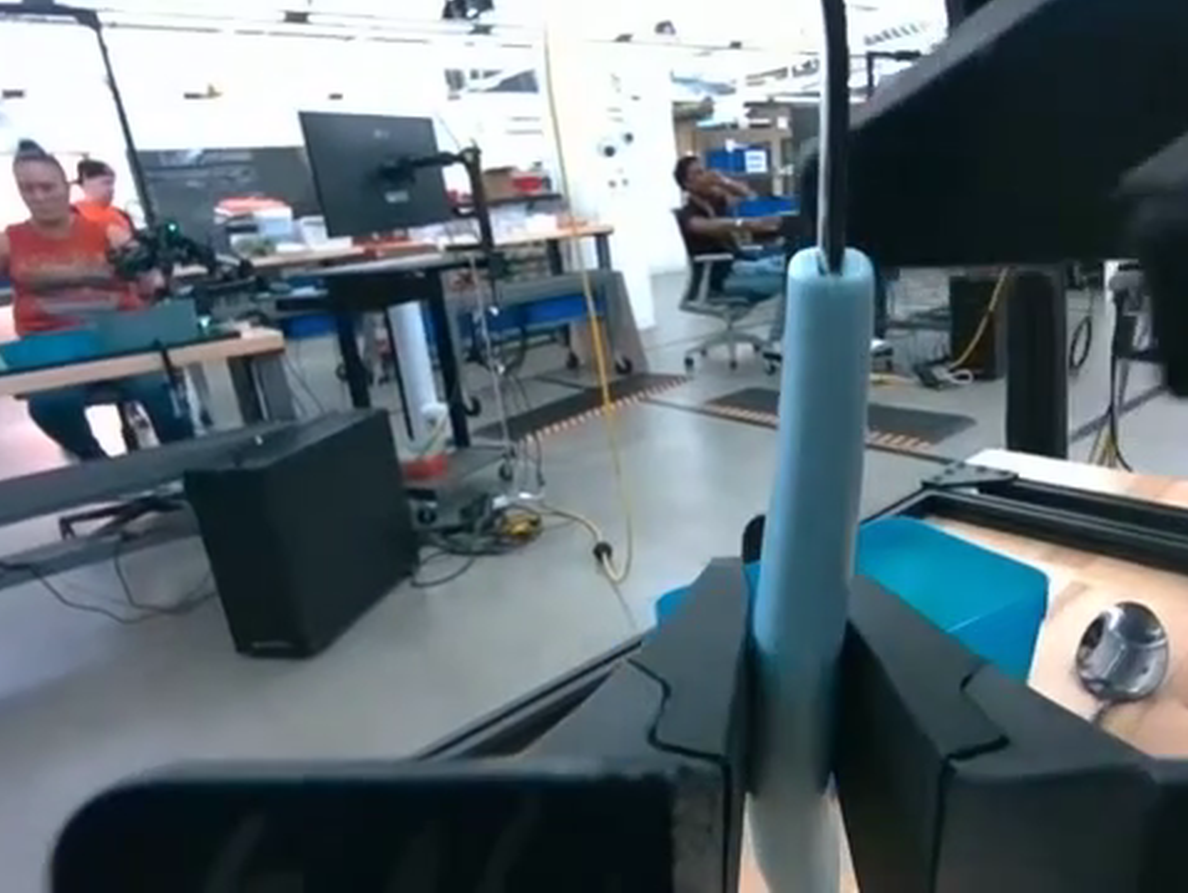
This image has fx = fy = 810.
With one ping from a sonar on the camera, would it pick up the echo off the silver spoon at (x=1124, y=647) before the one off the light blue handle at (x=808, y=548)?
No.
If the light blue handle at (x=808, y=548) is pushed straight away from the silver spoon at (x=1124, y=647), which way does the light blue handle at (x=808, y=548) slide in the image, right or left?
Left.
For someone behind the camera facing the same way, is the silver spoon at (x=1124, y=647) on their right-hand side?
Yes.
Measured horizontally, which side edge of the photo is a shorter distance from the light blue handle at (x=808, y=548): right or left?
Right.
